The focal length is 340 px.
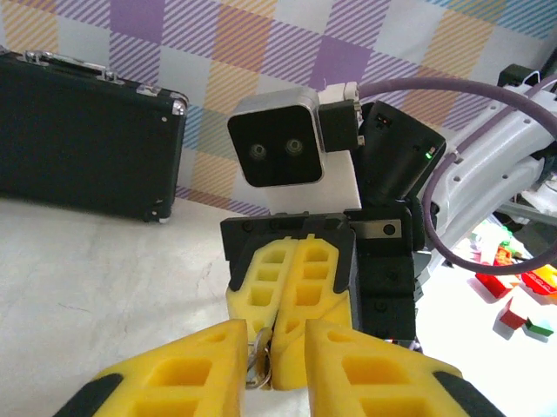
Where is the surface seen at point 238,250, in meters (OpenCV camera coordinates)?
(-0.020, 0.023, 0.192)

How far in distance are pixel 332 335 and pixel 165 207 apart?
50.7cm

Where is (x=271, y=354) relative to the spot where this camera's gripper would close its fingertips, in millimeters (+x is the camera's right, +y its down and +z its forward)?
(-2, 12, 19)

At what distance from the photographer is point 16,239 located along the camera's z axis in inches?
18.44

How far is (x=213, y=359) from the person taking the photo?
69mm

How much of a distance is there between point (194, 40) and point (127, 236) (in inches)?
13.70

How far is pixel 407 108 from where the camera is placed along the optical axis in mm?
627

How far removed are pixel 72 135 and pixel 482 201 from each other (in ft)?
1.706

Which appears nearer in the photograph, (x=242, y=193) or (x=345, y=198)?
(x=345, y=198)

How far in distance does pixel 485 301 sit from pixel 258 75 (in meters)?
0.597

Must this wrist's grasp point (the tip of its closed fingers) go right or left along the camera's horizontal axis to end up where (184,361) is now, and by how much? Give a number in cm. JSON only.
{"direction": "left", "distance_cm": 1.9}

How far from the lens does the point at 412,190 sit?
0.237 m

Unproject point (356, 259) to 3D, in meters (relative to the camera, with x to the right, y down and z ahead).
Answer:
(0.038, 0.023, 0.155)

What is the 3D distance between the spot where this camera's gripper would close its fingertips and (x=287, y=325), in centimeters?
2.8

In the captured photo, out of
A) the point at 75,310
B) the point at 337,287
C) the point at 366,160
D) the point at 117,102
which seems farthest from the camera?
the point at 117,102

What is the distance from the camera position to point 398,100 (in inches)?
24.37

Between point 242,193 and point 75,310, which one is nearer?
point 75,310

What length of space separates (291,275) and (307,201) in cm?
6.2

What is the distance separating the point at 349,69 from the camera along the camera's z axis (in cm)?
59.6

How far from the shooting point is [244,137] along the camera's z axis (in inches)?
6.43

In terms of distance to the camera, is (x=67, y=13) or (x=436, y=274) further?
(x=436, y=274)

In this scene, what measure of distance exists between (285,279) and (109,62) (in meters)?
0.621

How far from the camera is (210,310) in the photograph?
1.497 ft

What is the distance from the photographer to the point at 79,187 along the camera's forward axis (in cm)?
51.6

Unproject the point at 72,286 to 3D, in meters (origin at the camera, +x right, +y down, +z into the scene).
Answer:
(-0.255, 0.098, 0.430)

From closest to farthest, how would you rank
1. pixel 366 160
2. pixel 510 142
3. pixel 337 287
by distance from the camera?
1. pixel 337 287
2. pixel 366 160
3. pixel 510 142

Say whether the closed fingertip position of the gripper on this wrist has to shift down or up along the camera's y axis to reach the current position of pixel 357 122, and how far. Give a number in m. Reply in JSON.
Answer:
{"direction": "up", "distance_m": 0.076}
